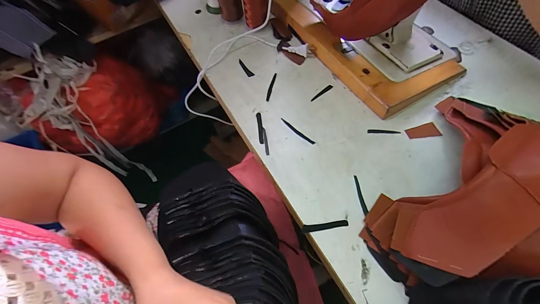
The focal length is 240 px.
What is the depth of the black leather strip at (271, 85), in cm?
45.6
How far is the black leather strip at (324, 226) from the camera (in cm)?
33.5
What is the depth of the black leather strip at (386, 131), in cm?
40.0
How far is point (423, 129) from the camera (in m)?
0.391
